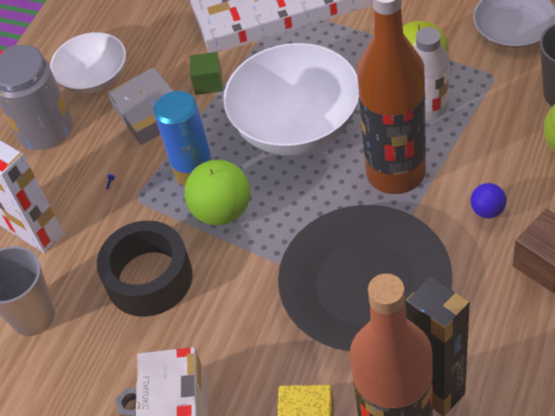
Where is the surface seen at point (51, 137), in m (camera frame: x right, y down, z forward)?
(-0.303, -0.095, 1.399)

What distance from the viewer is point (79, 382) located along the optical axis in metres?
1.202

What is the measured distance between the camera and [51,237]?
4.305 feet

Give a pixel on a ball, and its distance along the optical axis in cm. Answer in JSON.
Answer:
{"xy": [488, 200], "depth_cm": 123.3}

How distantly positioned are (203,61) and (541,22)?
18.39 inches

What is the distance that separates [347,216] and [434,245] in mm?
113

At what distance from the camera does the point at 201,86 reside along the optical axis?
1.431 meters

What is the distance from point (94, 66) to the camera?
1496mm

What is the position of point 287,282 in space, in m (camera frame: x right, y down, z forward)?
(0.012, 0.087, 1.226)

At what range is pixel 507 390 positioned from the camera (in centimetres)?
113.1

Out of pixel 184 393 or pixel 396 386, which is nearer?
pixel 396 386

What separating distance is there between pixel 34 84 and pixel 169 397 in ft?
1.542

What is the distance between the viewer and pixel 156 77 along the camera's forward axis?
143.4 centimetres

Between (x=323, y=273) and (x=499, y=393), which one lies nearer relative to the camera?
(x=499, y=393)

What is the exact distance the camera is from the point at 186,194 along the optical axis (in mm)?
1274

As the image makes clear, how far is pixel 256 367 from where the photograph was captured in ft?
3.887

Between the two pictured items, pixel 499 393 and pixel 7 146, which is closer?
pixel 499 393

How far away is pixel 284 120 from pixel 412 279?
0.301 metres
